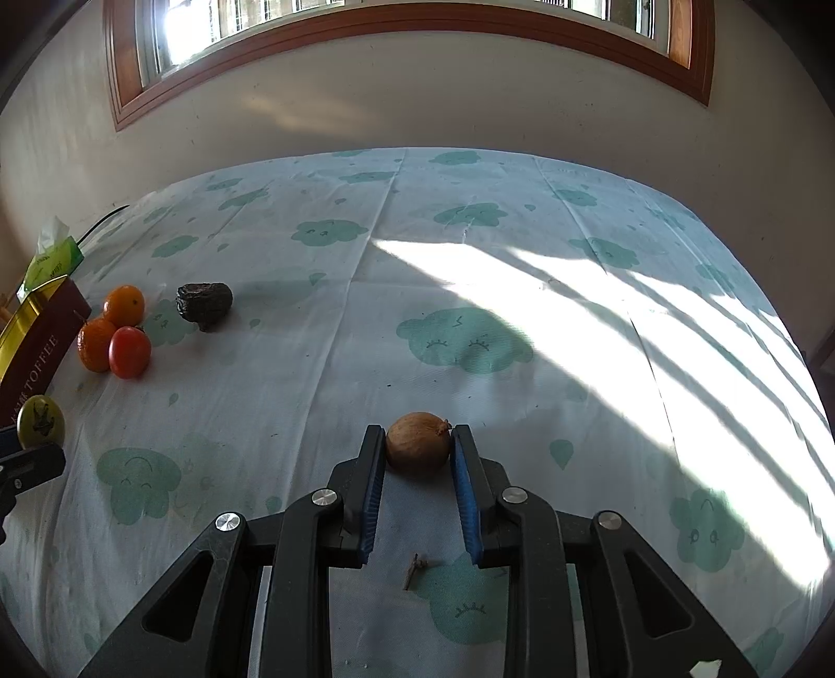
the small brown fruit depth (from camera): 11 centimeters
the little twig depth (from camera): 10 centimeters
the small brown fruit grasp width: 2 centimeters
